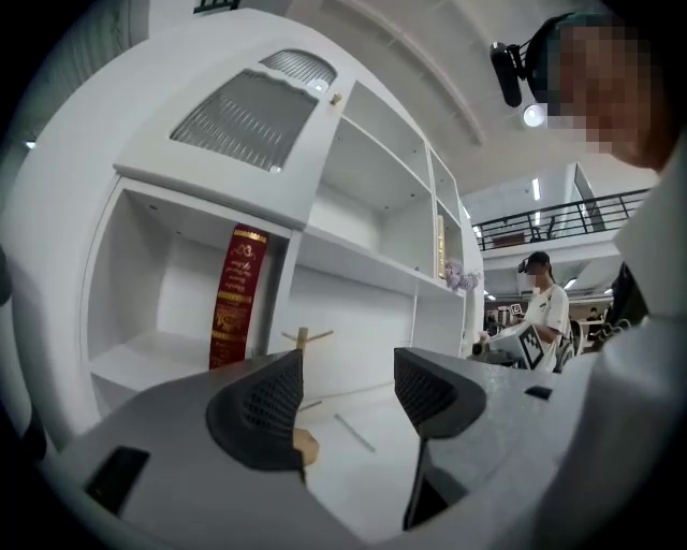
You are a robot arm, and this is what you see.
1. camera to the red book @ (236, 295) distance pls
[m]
0.170
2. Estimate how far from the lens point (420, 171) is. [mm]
554
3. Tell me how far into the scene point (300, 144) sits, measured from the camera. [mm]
214
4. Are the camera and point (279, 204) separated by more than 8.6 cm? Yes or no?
Yes.
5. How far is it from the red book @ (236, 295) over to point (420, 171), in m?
0.725
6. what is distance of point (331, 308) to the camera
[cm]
51.8
